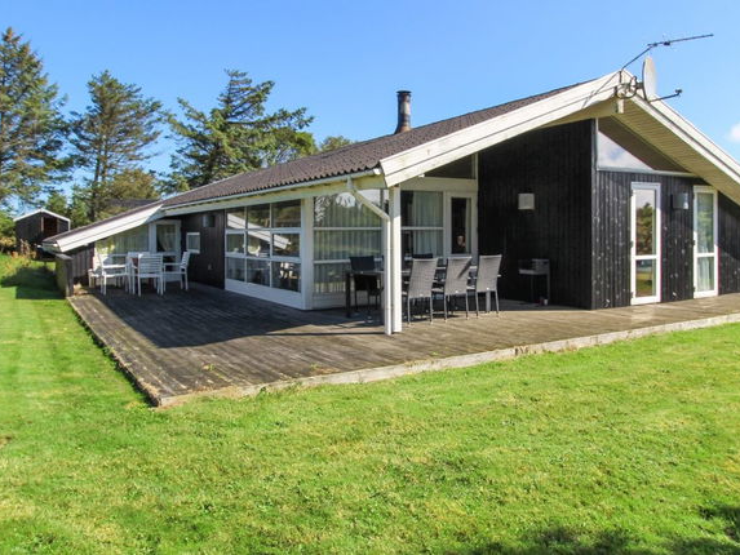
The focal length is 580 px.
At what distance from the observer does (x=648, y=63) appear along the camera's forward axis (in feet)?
30.6

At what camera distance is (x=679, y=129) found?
32.2 feet

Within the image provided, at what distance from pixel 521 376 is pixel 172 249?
1327 cm

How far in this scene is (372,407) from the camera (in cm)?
459

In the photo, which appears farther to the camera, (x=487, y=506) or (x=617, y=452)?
(x=617, y=452)

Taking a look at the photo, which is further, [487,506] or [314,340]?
[314,340]

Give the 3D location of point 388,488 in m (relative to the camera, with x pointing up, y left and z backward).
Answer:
(-1.14, -0.10, -3.15)

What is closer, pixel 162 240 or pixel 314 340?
pixel 314 340

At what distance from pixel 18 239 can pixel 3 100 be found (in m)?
8.81

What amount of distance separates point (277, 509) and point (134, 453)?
1.25m

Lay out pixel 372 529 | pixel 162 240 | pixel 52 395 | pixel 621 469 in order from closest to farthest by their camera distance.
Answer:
pixel 372 529 < pixel 621 469 < pixel 52 395 < pixel 162 240

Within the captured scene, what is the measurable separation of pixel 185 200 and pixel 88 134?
81.4 feet

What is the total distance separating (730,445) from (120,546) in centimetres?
362

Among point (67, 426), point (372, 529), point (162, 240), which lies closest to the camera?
point (372, 529)

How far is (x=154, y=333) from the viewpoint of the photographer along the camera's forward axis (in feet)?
25.8

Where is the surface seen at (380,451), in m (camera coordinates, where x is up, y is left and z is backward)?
(-1.09, -0.06, -3.68)

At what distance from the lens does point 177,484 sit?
127 inches

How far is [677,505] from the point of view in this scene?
2.95 m

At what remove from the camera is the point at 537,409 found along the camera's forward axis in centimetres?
447

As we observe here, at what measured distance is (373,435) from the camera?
395cm

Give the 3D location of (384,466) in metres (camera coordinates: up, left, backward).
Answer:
(-1.11, -0.08, -3.44)

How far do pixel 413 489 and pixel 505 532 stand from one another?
1.95 ft

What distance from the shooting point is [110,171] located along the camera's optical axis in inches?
1442
